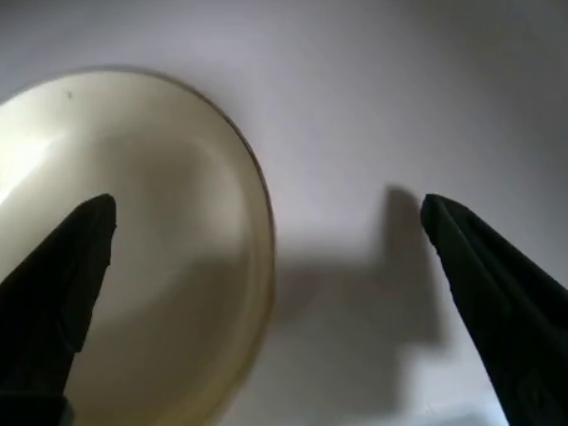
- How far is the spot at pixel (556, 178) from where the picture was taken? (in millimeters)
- 157 mm
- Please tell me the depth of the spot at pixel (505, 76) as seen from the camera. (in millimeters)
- 170 mm
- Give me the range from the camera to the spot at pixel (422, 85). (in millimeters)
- 171 mm
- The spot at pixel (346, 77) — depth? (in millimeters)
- 175 mm
